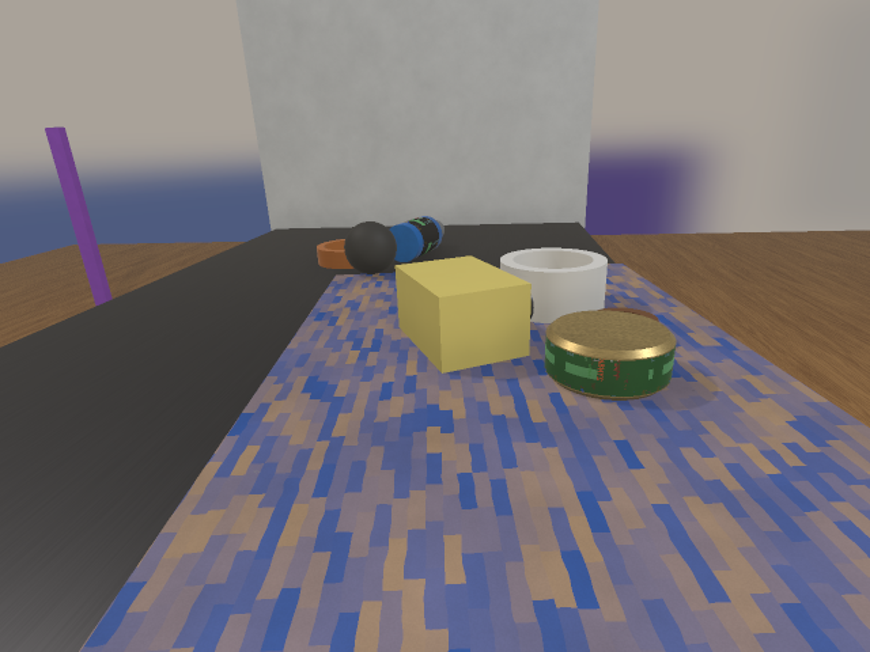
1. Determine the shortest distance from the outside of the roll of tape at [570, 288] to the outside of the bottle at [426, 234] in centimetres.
Roughly 19.8cm
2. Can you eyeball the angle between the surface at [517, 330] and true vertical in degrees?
Roughly 0 deg
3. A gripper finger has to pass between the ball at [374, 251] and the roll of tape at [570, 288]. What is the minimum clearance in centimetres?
Roughly 16.9cm
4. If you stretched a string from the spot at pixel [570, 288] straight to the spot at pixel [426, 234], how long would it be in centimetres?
Roughly 31.2cm
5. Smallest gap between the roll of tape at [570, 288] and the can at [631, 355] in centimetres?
Roughly 6.2cm
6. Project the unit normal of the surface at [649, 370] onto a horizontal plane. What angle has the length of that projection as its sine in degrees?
Roughly 90 deg
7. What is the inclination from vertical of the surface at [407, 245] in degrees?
Roughly 0 deg
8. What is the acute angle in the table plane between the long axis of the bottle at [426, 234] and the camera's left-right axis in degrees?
Roughly 65 deg
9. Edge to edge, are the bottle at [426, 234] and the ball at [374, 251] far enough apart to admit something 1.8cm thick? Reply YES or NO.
YES
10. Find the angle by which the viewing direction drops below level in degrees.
Roughly 21 deg
